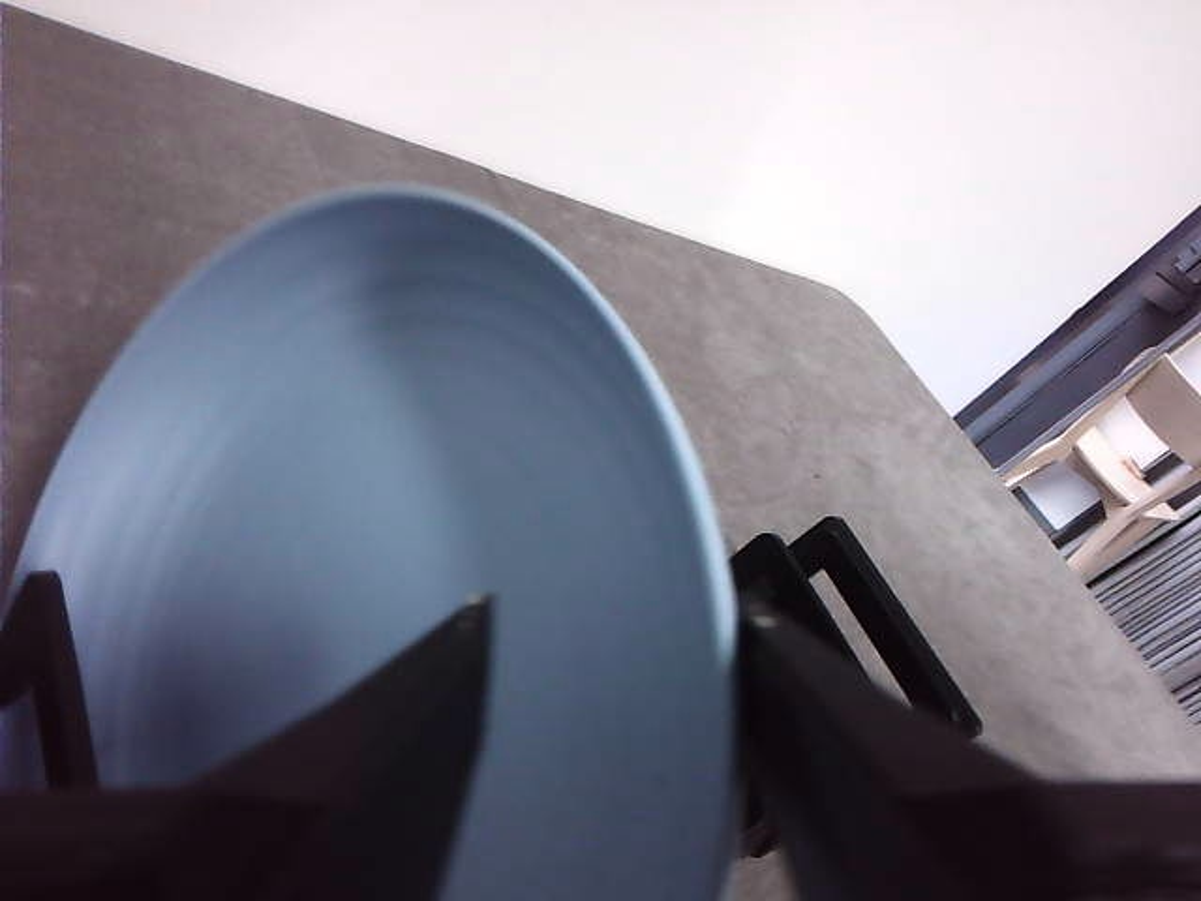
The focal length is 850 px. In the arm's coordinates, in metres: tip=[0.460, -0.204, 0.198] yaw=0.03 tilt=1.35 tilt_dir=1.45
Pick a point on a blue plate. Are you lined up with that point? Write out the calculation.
Blue plate: pixel (378, 565)
Where the gripper would land, going straight down: below the image
Error right in the image ≈ -0.024 m
Error up in the image ≈ 0.057 m
Image right, in the arm's axes = (cos(yaw), sin(yaw)) = (cos(0.03), sin(0.03)) = (1.000, 0.030)
Image up, in the arm's axes = (-sin(yaw), cos(yaw)) = (-0.030, 1.000)
Move = error right × image right + error up × image up = -0.024 × (1.000, 0.030) + 0.057 × (-0.030, 1.000) = (-0.026, 0.056) m
Goal = tip + move = (0.460, -0.204) + (-0.026, 0.056) = (0.434, -0.148) m
Distance to move = √((-0.026)² + 0.056²) = 0.062 m
Lined up (within 0.02 m)? 0.062 ≥ 0.02, so no
